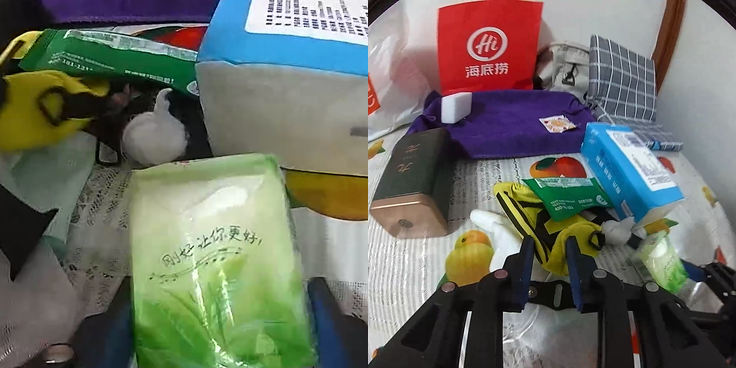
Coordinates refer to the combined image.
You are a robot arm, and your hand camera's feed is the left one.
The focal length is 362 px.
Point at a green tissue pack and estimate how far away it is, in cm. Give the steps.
Location: (217, 269)
Endpoints: (132, 288), (300, 262)
Size in the image = √((300 - 132)² + (288 - 262)²) = 170 px
Physical size ≈ 5.1 cm
Depth = focal length × physical size / size in the image = 362 × 5.1 / 170 = 10.9 cm
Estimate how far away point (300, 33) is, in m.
0.131
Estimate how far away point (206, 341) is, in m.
0.095
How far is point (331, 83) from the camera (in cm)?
12.2
